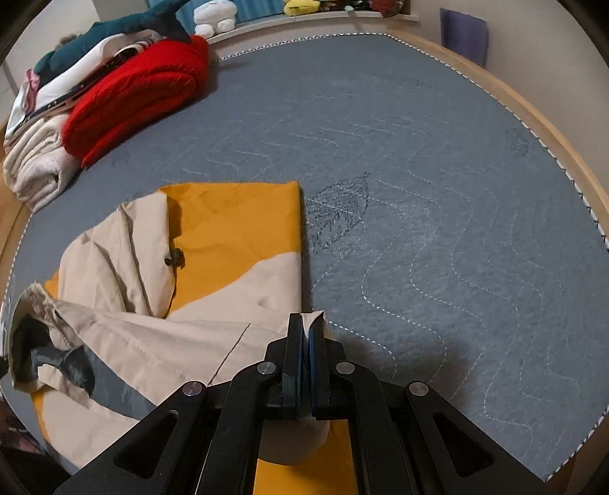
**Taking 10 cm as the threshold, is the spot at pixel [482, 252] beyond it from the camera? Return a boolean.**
true

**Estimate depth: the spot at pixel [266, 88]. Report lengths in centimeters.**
52.8

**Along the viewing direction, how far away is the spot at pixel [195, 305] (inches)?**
8.6

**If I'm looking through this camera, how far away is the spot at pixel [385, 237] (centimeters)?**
26.0

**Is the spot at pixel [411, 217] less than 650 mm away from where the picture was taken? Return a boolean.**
true

